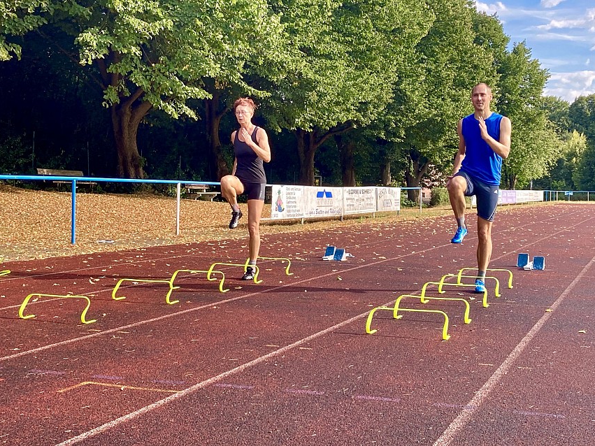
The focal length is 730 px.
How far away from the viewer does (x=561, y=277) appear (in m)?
10.6

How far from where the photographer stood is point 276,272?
1079cm

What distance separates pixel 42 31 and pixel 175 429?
24.9m

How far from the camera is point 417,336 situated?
6.18m

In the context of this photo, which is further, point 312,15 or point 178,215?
point 312,15

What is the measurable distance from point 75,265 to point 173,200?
1474 cm

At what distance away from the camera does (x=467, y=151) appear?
8014 mm

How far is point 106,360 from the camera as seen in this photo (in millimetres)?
5230

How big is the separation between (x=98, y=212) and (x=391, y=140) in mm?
23645

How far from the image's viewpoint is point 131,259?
12367mm

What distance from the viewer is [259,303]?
785 cm

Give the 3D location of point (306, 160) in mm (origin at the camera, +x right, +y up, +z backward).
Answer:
(476, 3274, -38186)

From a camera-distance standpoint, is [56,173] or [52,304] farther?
[56,173]

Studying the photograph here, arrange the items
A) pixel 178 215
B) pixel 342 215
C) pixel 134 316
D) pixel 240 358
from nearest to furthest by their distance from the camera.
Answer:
pixel 240 358
pixel 134 316
pixel 178 215
pixel 342 215

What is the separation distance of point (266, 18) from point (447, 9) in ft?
78.5

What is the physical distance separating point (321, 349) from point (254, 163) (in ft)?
12.2

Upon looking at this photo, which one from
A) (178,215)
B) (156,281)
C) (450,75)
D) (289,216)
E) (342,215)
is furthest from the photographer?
(450,75)

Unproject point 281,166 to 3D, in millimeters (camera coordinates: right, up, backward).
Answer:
(-997, 3535, -45287)

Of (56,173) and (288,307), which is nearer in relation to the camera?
(288,307)

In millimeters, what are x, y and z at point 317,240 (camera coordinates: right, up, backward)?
(473, -414, -17623)

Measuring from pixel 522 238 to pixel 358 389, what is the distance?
52.0 ft

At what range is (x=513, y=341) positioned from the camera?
605cm

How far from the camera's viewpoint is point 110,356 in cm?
534
